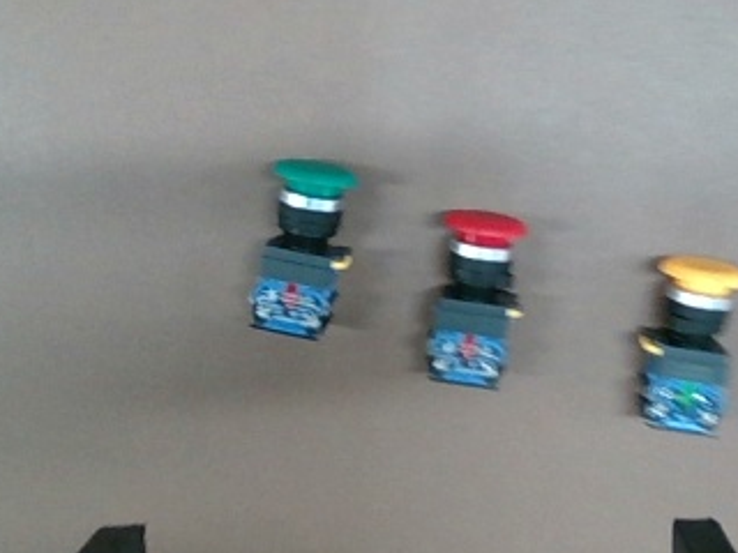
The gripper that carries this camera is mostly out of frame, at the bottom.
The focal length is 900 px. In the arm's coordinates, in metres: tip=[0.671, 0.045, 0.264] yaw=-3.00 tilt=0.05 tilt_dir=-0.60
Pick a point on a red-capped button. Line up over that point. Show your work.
Red-capped button: pixel (476, 226)
Where the gripper would land: (460, 302)
Gap right in the image ≈ 0.007 m
Gap up in the image ≈ 0.034 m
Image right, in the arm's axes = (cos(yaw), sin(yaw)) = (cos(-3.00), sin(-3.00)) = (-0.990, -0.141)
Image up, in the arm's axes = (-sin(yaw), cos(yaw)) = (0.141, -0.990)
Move = gap right × image right + gap up × image up = 0.007 × (-0.990, -0.141) + 0.034 × (0.141, -0.990) = (-0.002, -0.035) m
New position = tip + move = (0.671, 0.045) + (-0.002, -0.035) = (0.669, 0.010) m
Length of the move = √((-0.002)² + (-0.035)²) = 0.035 m
Lined up before moving (within 0.02 m)? 0.035 ≥ 0.02, so no
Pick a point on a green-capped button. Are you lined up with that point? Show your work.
Green-capped button: pixel (307, 176)
Where the gripper would land: (460, 302)
Gap right in the image ≈ -0.067 m
Gap up in the image ≈ 0.057 m
Image right, in the arm's axes = (cos(yaw), sin(yaw)) = (cos(-3.00), sin(-3.00)) = (-0.990, -0.141)
Image up, in the arm's axes = (-sin(yaw), cos(yaw)) = (0.141, -0.990)
Move = gap right × image right + gap up × image up = -0.067 × (-0.990, -0.141) + 0.057 × (0.141, -0.990) = (0.074, -0.047) m
New position = tip + move = (0.671, 0.045) + (0.074, -0.047) = (0.745, -0.002) m
Length of the move = √(0.074² + (-0.047)²) = 0.088 m
Lined up (within 0.02 m)? 0.088 ≥ 0.02, so no
